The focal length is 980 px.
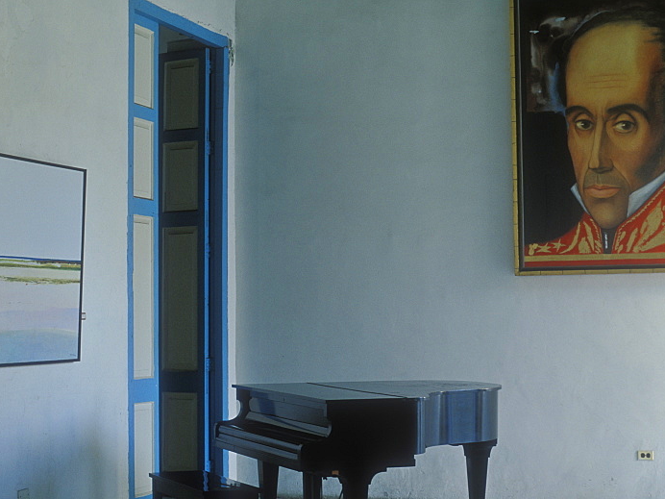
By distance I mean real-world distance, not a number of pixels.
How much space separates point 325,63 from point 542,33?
148 cm

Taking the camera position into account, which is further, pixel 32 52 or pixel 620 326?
pixel 620 326

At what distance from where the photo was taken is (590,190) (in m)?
6.16

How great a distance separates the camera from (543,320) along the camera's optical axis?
20.6 feet

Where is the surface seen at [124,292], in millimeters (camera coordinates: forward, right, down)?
(5732, -1215, 253)

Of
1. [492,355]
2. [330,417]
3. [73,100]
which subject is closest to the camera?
[330,417]

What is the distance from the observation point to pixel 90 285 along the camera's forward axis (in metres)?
5.46

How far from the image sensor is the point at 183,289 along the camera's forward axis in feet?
22.1

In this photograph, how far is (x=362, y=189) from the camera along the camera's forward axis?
6.66 meters

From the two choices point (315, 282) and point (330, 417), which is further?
point (315, 282)

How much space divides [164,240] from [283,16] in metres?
1.77

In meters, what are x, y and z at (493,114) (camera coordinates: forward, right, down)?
(6.41, 1.06, -0.88)

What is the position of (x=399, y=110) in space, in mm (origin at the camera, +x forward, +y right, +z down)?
(6603, 450, -938)

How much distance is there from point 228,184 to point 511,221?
1.96 m

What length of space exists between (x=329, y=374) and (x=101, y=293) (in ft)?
5.88

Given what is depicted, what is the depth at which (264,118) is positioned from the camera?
6.91 metres

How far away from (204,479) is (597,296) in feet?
9.19

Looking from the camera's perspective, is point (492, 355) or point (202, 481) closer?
point (202, 481)

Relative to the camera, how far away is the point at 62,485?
5223 mm

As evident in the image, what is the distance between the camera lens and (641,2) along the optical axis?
614cm

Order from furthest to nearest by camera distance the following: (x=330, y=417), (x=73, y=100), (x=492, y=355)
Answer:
(x=492, y=355)
(x=73, y=100)
(x=330, y=417)

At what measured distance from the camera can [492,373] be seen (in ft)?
20.8

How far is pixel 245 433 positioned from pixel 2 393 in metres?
1.21
